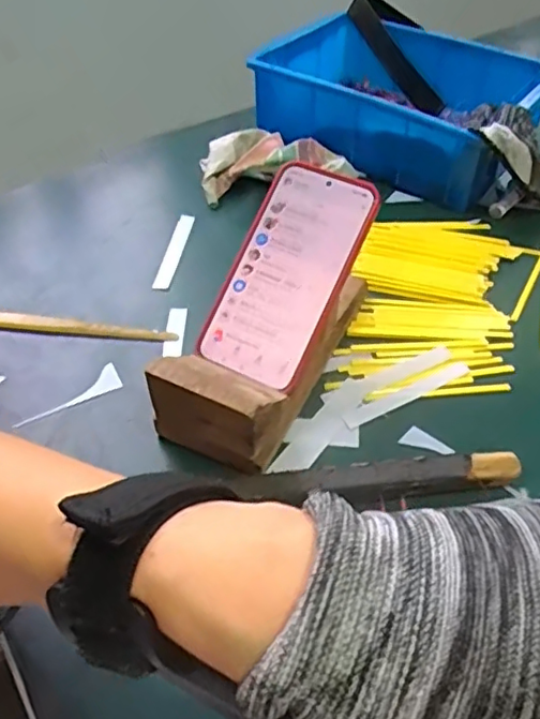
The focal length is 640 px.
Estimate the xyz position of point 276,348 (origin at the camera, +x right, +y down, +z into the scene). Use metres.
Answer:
(0.005, -0.008, 0.447)

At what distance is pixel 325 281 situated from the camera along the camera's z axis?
445mm

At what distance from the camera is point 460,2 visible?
1.830 metres

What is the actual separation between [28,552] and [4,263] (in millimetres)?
400

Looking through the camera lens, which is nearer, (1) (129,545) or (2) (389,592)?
(2) (389,592)

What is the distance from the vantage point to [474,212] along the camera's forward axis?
62.9cm

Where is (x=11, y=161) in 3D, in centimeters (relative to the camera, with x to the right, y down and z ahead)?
(-54.2, -41.6, 134.1)

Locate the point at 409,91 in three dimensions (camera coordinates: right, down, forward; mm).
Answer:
(172, -329, 774)

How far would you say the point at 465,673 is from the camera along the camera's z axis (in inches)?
5.14

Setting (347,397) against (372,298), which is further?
(372,298)

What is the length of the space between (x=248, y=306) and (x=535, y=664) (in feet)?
1.159

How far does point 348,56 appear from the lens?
81.7 centimetres

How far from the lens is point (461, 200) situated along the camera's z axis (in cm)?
62.4

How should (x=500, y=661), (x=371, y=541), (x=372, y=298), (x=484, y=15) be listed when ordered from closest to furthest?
1. (x=500, y=661)
2. (x=371, y=541)
3. (x=372, y=298)
4. (x=484, y=15)

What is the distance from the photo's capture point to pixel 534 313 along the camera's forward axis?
0.528m

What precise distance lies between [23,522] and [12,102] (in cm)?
117.5

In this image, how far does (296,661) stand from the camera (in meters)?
0.136

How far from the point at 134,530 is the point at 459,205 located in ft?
1.800

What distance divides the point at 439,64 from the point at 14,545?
0.725 m

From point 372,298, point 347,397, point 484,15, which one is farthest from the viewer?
point 484,15

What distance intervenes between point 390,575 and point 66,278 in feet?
1.576

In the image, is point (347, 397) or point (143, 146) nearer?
point (347, 397)

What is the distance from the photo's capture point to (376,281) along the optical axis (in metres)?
0.543
